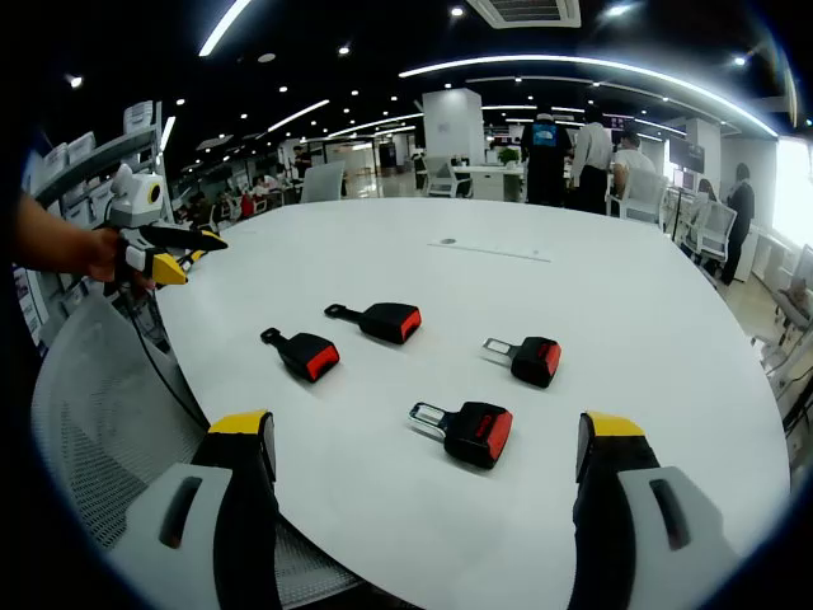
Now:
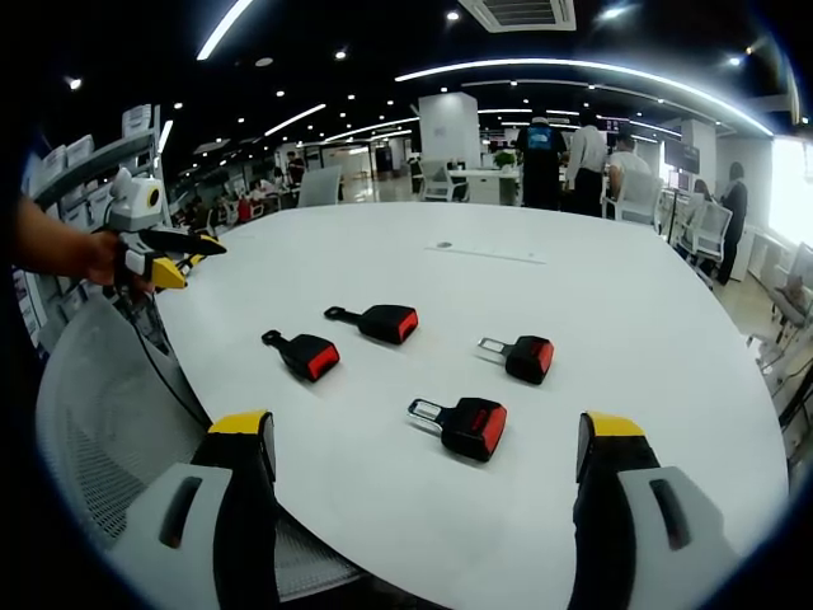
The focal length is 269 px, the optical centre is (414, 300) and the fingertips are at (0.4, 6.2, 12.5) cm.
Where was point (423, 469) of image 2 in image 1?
[423, 473]
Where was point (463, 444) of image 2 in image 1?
[466, 451]
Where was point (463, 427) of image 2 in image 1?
[467, 434]
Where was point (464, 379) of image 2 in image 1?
[467, 381]
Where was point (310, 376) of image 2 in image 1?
[309, 377]
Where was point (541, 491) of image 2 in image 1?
[546, 498]
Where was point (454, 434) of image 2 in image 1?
[458, 441]
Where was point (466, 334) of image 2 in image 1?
[471, 334]
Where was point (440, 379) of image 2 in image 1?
[443, 381]
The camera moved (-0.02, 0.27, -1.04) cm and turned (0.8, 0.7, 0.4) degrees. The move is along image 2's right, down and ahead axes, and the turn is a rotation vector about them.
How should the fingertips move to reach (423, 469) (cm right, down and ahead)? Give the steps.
In image 1: (423, 473)
Lens distortion: too large to triangulate
Depth by eye: about 19.4 cm
Right of the camera: about 0.7 cm
Down from the camera: about 14.3 cm
Offset = (right, down, depth) - fingertips = (0.7, 14.3, 19.4) - (0.4, 6.2, 12.5) = (0.3, 8.1, 6.9) cm
If I closed now, would that point be between the fingertips? no
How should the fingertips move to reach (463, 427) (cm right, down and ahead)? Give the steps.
In image 1: (467, 434)
Lens distortion: small
With the camera's turn undone = (467, 434) rotated by (-0.8, -0.7, -0.4) degrees = (465, 438)
Parallax in y = 438 - 427 = 11 px
Pixels from centre = 438 - 300 = 138 px
Depth = (focal length * move down - pixels from centre * move ahead) / parallax = (269 * 0.27 - 138 * (-1.04)) / 11 = (72.63 - (-143.52)) / 11 = 216.15 / 11 = 19.7 cm
Right of the camera: about 3.9 cm
Down from the camera: about 10.3 cm
Offset = (right, down, depth) - fingertips = (3.9, 10.3, 19.7) - (0.4, 6.2, 12.5) = (3.5, 4.1, 7.2) cm
If I closed now, would that point be between the fingertips? no
